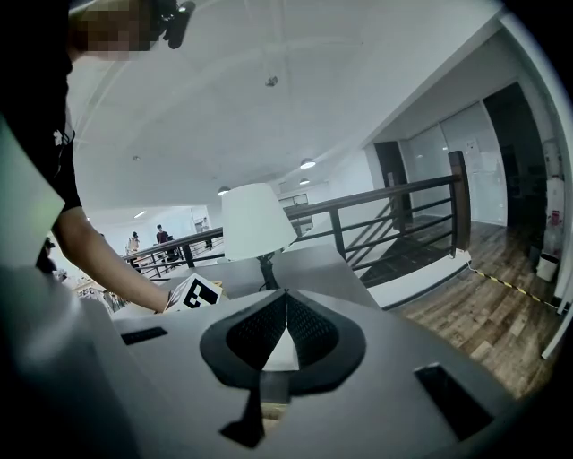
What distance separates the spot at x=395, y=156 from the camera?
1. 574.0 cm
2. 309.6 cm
2
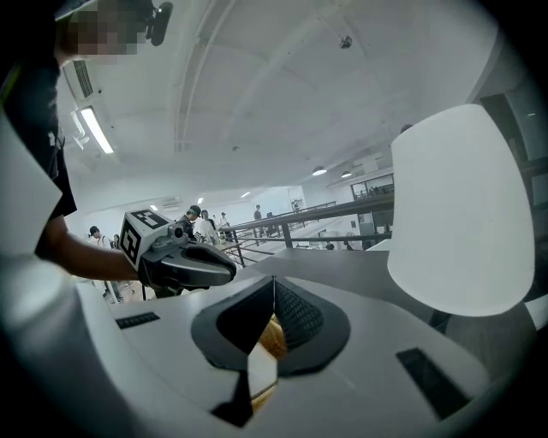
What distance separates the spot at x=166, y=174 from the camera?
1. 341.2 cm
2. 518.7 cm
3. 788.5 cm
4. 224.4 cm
1
